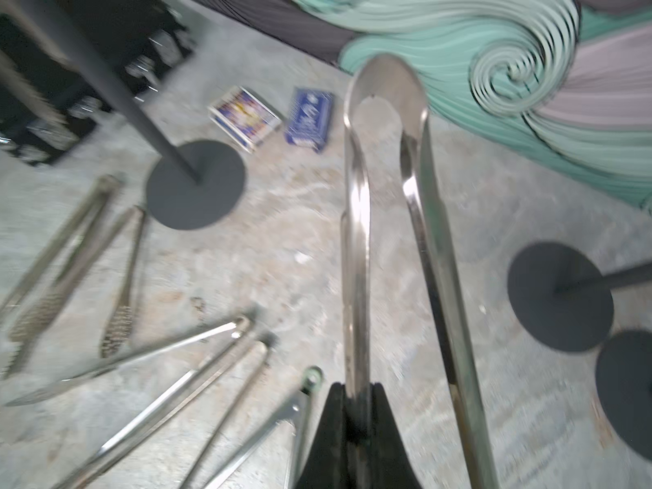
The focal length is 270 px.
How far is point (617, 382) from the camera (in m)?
0.343
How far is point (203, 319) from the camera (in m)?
0.342
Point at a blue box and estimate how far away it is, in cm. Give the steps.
Position in the image: (312, 102)
Edge pixels: (289, 114), (329, 123)
Span in the image = √((329 - 289)² + (123 - 114)²) = 41 px
Actual span ≈ 6.3 cm
Depth = focal length · actual span / span in the image = 270 · 6.3 / 41 = 41.5 cm
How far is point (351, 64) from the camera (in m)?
0.503
